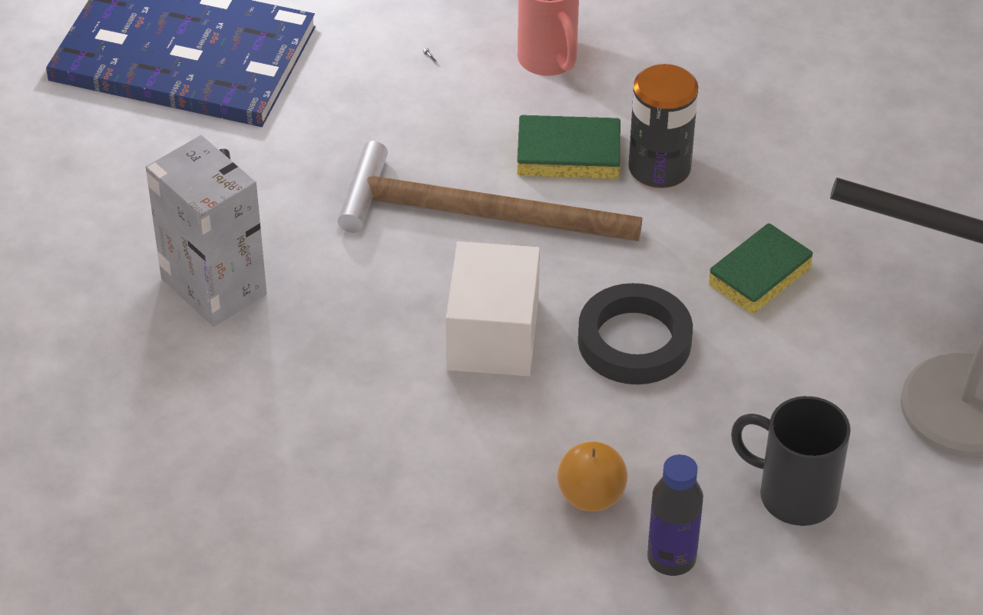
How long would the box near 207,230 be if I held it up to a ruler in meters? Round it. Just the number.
0.2
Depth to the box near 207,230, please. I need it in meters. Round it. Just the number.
2.3
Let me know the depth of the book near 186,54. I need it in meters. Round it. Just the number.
2.7
